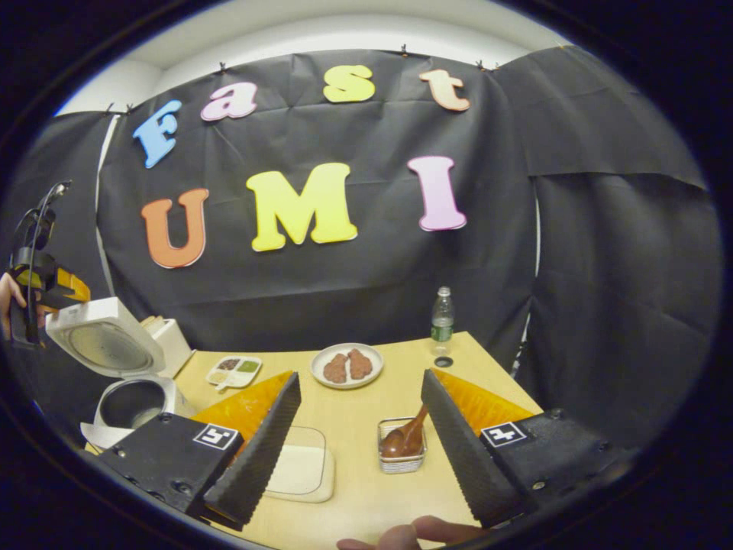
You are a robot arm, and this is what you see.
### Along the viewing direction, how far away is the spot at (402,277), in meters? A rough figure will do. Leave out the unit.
0.83

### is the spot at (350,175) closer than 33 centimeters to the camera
no

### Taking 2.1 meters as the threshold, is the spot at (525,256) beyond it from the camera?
no

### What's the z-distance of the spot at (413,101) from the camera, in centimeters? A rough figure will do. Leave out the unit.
74

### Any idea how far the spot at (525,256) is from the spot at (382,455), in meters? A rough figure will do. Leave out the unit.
0.95

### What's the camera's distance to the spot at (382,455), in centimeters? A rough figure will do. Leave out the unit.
29

